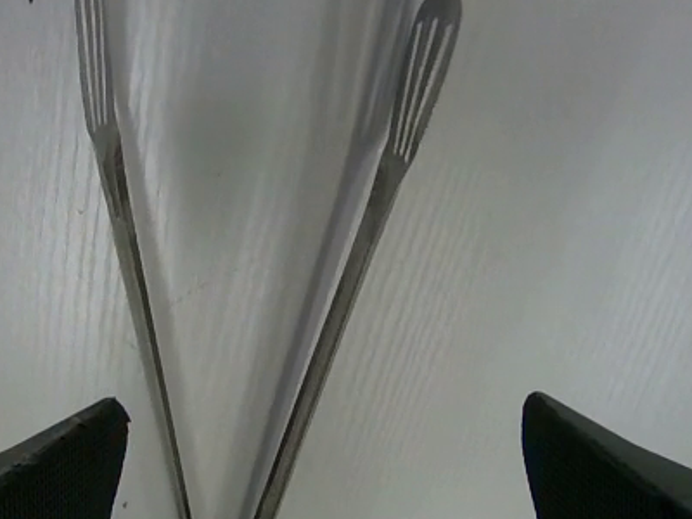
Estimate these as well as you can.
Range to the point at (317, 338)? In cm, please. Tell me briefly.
The range from the camera to the point at (317, 338) is 27.4 cm.

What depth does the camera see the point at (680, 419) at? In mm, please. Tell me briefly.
The estimated depth of the point at (680, 419) from the camera is 313 mm.

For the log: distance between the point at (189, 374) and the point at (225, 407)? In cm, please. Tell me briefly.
The 3D distance between the point at (189, 374) and the point at (225, 407) comes to 2.1 cm.

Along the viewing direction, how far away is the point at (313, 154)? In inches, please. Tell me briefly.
The camera is separated from the point at (313, 154) by 9.9 in.

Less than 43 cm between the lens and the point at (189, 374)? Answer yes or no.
Yes

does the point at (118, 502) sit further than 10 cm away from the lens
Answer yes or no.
Yes

